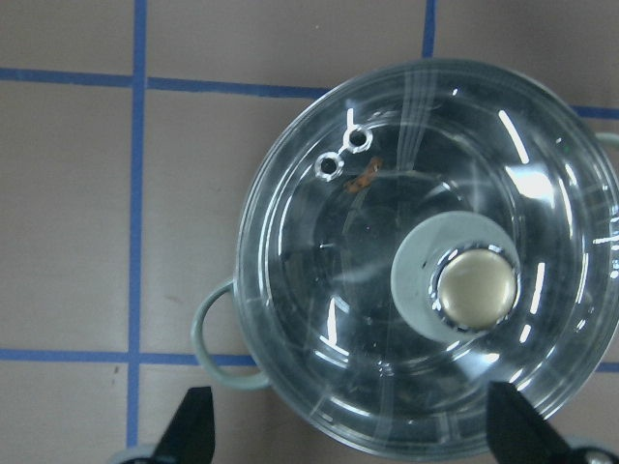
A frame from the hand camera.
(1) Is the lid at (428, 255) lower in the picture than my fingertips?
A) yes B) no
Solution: B
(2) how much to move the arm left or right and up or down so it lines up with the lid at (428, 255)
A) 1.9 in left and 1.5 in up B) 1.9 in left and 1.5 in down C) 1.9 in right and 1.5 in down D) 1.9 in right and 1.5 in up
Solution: D
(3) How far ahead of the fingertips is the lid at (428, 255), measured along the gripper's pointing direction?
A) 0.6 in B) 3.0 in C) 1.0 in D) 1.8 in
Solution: B
